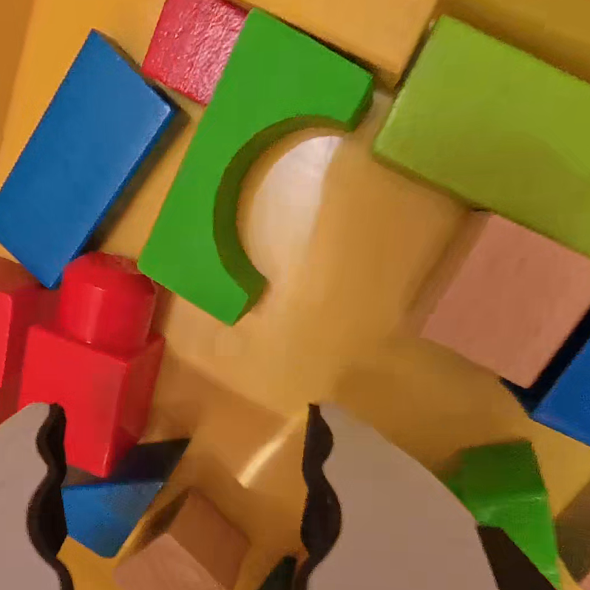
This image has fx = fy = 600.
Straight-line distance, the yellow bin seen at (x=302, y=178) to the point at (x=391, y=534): 0.112 m.
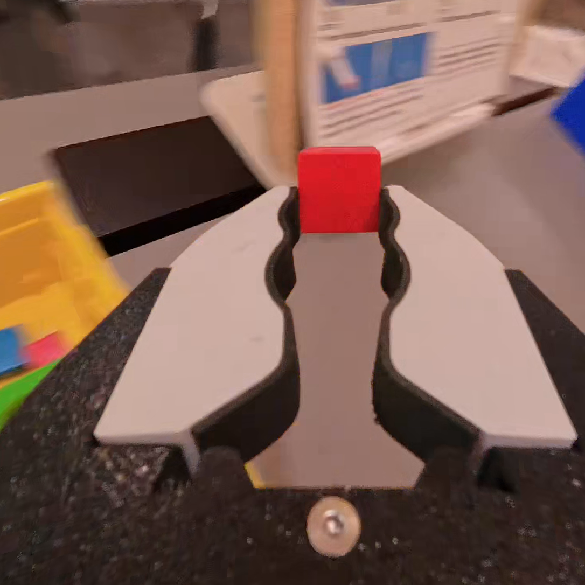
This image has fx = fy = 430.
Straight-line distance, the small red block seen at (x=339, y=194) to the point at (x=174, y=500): 0.091 m.
